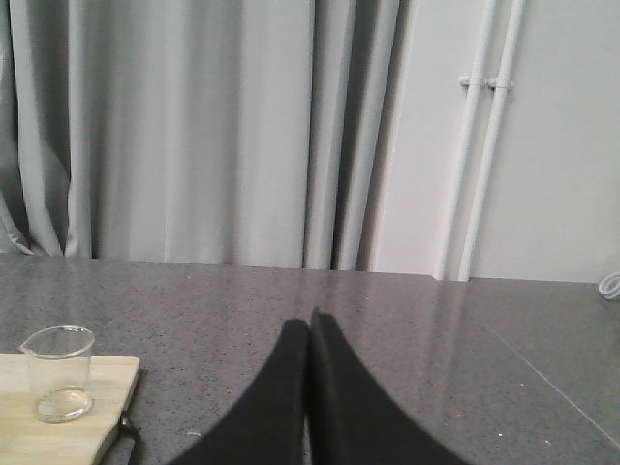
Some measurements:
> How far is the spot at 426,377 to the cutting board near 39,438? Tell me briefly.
Approximately 37.6 centimetres.
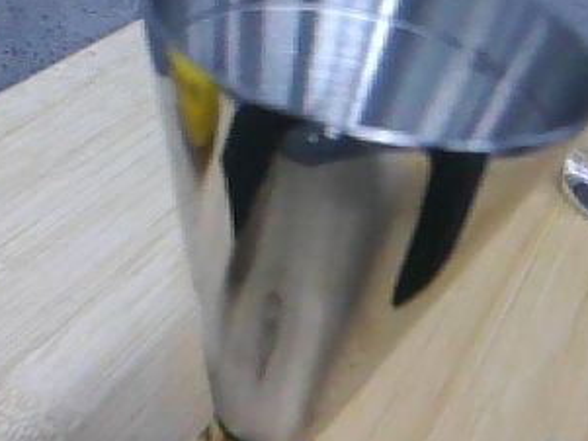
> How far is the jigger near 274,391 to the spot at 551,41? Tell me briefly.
Approximately 5.1 centimetres.
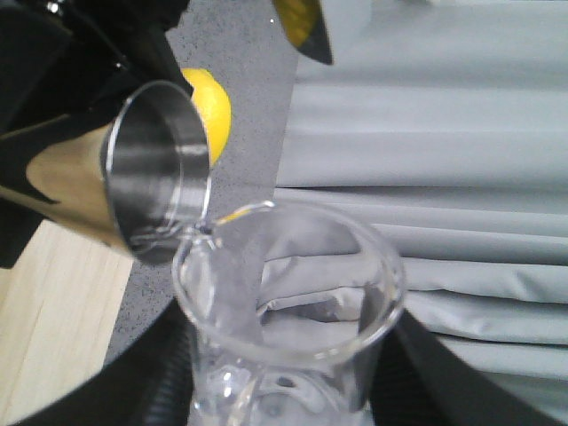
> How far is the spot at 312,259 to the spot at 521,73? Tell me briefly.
Approximately 68.6 centimetres.
